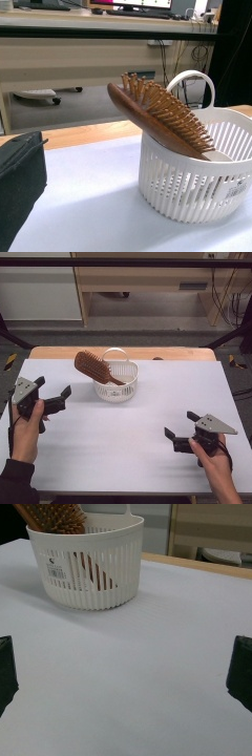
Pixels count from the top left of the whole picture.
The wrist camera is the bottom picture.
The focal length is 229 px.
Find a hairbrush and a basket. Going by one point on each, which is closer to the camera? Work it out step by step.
Hairbrush: at (54, 516), depth ≈ 30.1 cm
Basket: at (88, 562), depth ≈ 26.6 cm
Depths: 26.6 < 30.1
Answer: basket
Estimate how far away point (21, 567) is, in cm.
46.7
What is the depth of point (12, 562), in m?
0.494
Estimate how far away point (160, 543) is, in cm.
145.8
